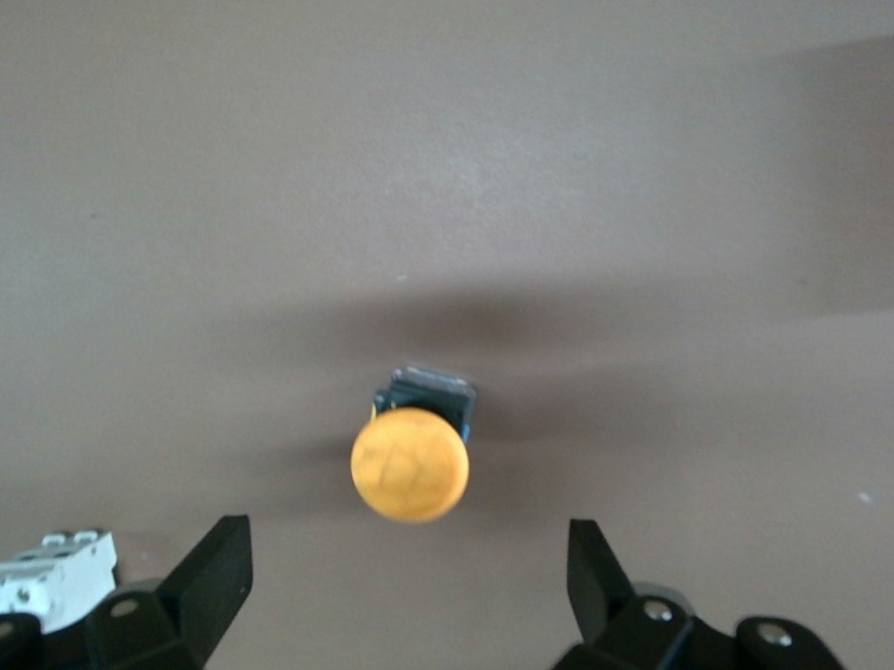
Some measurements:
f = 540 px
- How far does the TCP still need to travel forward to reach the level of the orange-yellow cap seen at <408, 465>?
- ~0.5 in.
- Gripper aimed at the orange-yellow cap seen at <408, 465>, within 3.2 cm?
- Yes.
